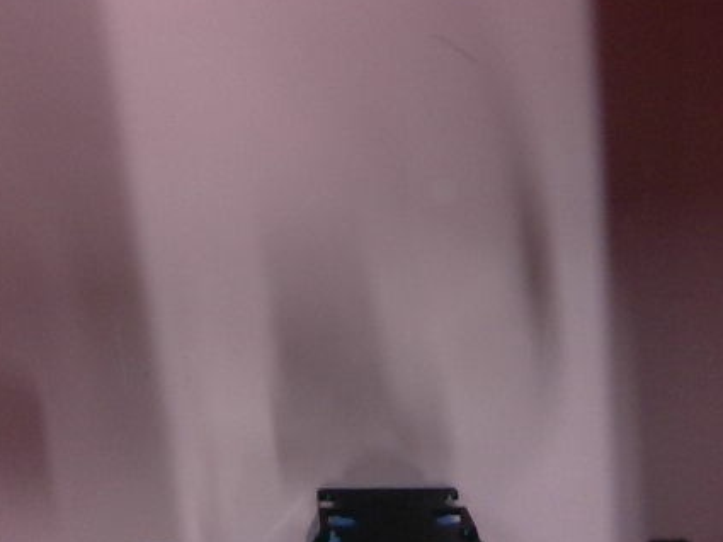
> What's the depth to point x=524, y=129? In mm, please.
Somewhere near 163 mm.
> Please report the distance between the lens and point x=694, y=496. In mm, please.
Somewhere near 185 mm.
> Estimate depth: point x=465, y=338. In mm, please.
172 mm.
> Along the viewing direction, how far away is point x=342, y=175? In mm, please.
It's 162 mm away.
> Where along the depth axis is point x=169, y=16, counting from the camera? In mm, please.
Maybe 153 mm.
